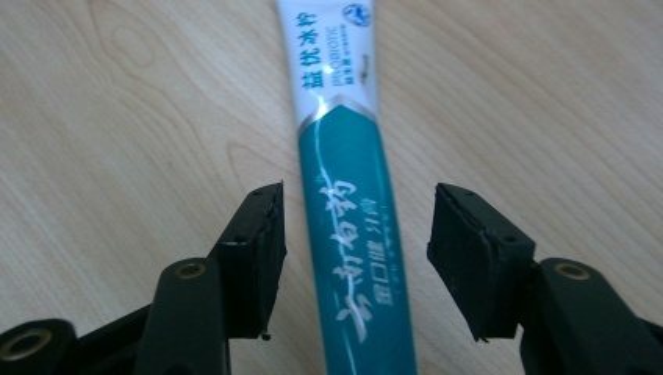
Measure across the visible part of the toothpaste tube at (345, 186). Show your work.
Physical size ≈ 3.1 cm
Endpoints: (306, 191), (388, 182)
Apparent size = √((388 - 306)² + (191 - 182)²) = 82 px
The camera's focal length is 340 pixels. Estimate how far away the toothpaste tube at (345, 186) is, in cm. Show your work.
Depth = focal length · physical size / apparent size = 340 · 3.1 / 82 = 12.9 cm
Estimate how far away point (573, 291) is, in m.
0.061
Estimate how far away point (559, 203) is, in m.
0.148
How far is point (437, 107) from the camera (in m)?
0.154
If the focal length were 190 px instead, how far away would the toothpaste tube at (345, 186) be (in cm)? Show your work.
Depth = focal length · physical size / apparent size = 190 · 3.1 / 82 = 7.2 cm
